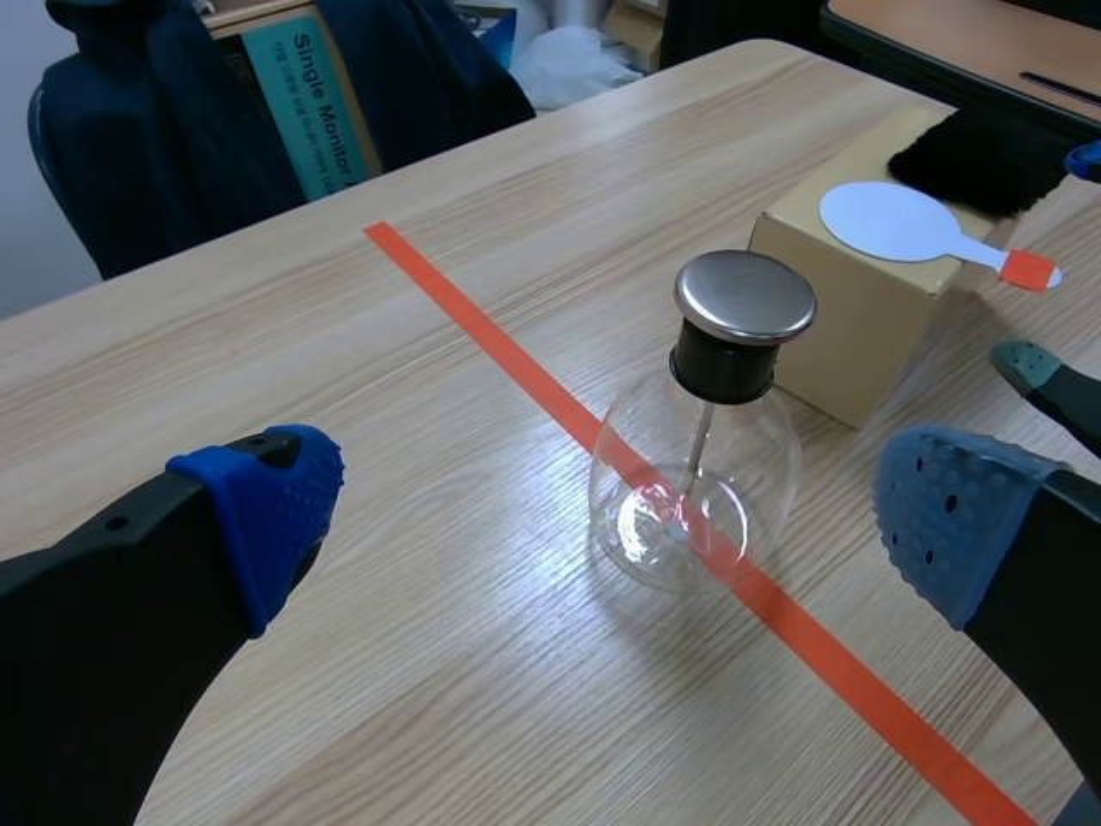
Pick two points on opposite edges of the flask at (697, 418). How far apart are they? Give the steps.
Physical size ≈ 7.9 cm
Endpoints: (620, 396), (799, 447)
Size in the image = √((799 - 620)² + (447 - 396)²) = 186 px
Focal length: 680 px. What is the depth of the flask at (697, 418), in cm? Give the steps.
Depth = focal length × physical size / size in the image = 680 × 7.9 / 186 = 28.9 cm
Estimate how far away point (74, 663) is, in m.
0.063
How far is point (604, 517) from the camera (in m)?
0.318
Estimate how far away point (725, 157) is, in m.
0.576
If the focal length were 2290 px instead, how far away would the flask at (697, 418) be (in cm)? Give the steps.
Depth = focal length × physical size / size in the image = 2290 × 7.9 / 186 = 97.3 cm
